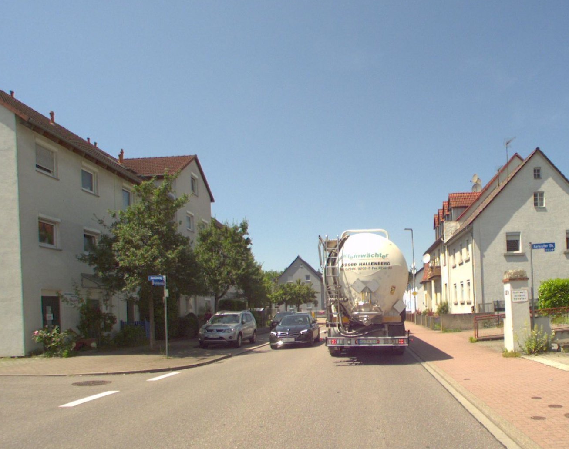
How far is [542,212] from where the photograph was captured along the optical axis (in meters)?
25.5

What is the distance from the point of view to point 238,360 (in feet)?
46.8

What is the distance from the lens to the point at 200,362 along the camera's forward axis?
1368 cm

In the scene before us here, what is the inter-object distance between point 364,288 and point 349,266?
28.8 inches

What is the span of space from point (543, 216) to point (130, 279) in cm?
2413

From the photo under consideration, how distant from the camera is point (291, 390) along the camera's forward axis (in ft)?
26.0

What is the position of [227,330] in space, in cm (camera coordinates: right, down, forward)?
(-240, 466, 1886)

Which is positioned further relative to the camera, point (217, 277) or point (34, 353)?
point (217, 277)

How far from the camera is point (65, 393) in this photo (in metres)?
8.86

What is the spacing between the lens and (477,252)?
26011mm

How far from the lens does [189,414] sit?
6.36 meters

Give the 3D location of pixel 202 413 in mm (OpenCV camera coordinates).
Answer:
(-1222, 2816, 6301)

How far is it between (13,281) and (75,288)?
2625 mm

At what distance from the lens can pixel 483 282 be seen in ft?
84.0

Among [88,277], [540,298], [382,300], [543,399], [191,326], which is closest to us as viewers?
[543,399]

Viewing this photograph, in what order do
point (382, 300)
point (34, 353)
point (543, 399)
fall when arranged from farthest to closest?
point (34, 353) > point (382, 300) > point (543, 399)

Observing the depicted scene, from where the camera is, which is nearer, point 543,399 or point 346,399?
point 543,399

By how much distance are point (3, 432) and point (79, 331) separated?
12314 mm

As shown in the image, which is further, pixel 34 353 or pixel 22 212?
pixel 22 212

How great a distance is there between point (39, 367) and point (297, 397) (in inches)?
374

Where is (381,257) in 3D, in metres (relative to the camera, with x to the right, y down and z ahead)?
(2.71, 0.88, 11.46)

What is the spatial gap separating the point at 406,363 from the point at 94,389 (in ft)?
24.9

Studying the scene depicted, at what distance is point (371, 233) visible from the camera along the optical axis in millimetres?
12941
